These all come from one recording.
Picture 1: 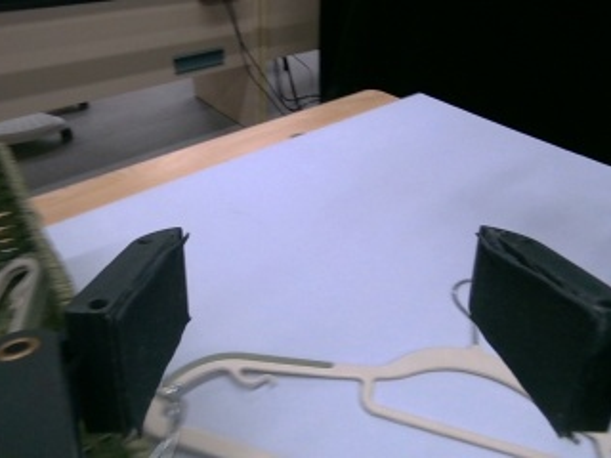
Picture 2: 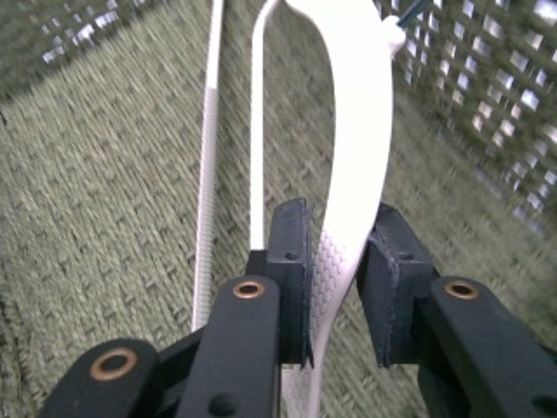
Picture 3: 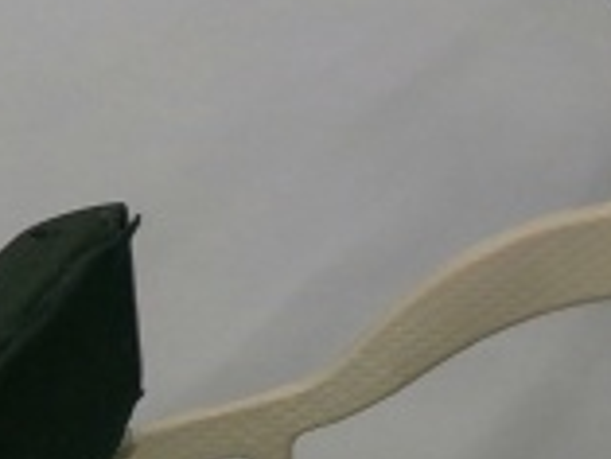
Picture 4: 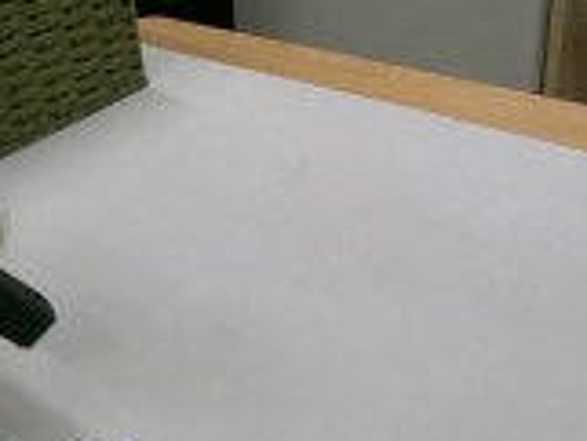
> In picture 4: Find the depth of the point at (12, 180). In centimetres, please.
About 48.5 cm
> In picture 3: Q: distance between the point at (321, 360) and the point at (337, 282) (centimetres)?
About 2.9 cm
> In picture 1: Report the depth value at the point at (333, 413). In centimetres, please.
About 27.4 cm
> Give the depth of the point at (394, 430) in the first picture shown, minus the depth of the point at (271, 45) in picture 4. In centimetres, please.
-41.3 cm
